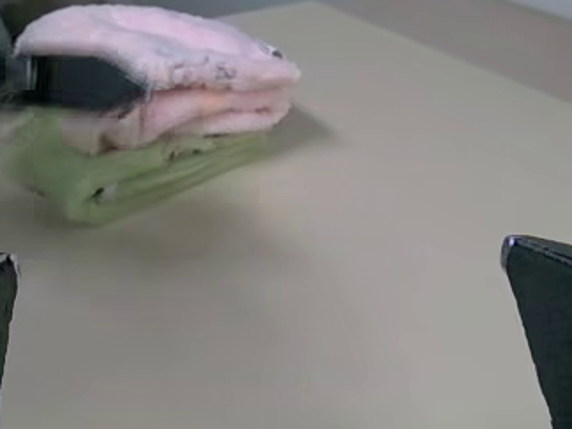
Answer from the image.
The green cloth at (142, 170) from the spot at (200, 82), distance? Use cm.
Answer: Approx. 7 centimetres
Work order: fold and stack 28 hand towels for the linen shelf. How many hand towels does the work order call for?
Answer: The work order calls for 28 hand towels.
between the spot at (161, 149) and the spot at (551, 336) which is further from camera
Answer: The spot at (161, 149)
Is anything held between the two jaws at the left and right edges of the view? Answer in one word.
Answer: Nothing
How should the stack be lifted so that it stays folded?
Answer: Support it from underneath
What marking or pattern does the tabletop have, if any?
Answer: None, it looks plain
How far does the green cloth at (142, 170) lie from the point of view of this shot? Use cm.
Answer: Approx. 44 centimetres
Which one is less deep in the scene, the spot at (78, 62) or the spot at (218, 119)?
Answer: The spot at (78, 62)
